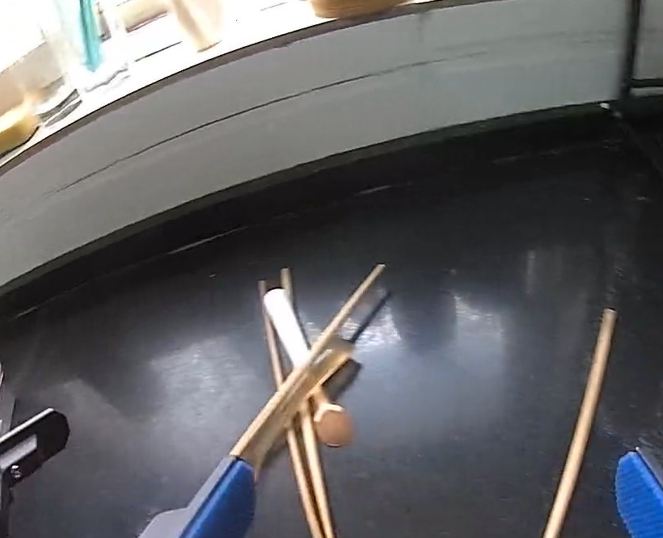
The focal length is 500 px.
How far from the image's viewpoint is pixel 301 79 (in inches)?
16.30

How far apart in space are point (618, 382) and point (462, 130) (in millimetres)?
277

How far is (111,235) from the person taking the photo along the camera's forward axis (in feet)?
1.65

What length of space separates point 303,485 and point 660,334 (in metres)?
0.28

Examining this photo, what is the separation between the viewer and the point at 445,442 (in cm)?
30.2

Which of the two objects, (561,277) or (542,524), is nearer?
(542,524)

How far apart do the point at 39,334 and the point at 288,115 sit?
1.210 feet

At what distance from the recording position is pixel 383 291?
0.40m

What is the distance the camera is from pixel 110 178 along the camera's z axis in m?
0.46

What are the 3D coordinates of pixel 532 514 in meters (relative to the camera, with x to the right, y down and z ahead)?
(0.117, 0.148, 0.254)

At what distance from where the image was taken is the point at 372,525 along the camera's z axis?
27.9 cm

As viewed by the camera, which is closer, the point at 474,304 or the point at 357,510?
the point at 357,510

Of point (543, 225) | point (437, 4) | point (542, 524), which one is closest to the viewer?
point (542, 524)

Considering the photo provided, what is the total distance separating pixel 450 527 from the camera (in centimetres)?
26.5

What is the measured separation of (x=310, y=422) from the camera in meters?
0.33

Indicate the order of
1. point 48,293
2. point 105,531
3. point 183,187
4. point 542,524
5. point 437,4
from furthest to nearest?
point 48,293 > point 183,187 > point 437,4 > point 105,531 > point 542,524

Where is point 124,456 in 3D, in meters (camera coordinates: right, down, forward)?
(-0.178, 0.145, 0.364)

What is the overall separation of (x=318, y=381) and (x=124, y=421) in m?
0.18

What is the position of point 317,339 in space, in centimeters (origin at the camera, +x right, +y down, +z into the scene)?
(-1.1, 5.4, 38.2)

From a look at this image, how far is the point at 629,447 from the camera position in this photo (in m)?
0.26

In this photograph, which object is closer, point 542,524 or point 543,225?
point 542,524

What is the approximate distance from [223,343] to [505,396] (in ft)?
0.76

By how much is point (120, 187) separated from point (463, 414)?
38.6 cm
